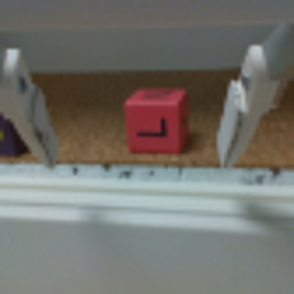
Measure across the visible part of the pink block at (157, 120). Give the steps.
Physical size ≈ 3.8 cm
Endpoints: (127, 120), (187, 120)
Size in pixels = 187 - 127 = 60 px
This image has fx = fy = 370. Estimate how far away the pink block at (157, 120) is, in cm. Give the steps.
Distance from the camera = focal length × physical size / size in pixels = 370 × 3.8 / 60 = 23.4 cm
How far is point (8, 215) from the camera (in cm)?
21.3
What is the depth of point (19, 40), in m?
0.535
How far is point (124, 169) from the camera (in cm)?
23.8
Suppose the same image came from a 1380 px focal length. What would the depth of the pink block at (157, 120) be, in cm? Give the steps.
Distance from the camera = focal length × physical size / size in pixels = 1380 × 3.8 / 60 = 87.4 cm
